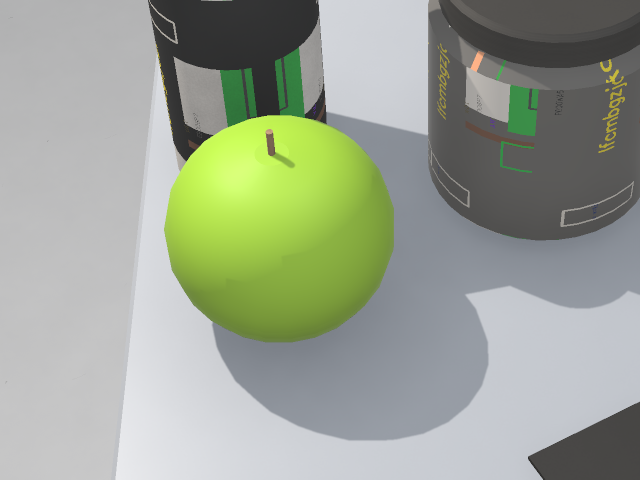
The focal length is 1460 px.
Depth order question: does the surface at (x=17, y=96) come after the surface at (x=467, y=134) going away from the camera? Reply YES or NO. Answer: YES
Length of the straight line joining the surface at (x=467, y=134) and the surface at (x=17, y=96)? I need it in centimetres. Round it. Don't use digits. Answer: one hundred thirty-four centimetres
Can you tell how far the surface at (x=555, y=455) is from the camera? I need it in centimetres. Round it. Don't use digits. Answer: forty-nine centimetres
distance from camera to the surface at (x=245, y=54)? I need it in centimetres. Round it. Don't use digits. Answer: fifty-two centimetres
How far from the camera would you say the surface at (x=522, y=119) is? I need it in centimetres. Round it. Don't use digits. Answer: fifty-one centimetres
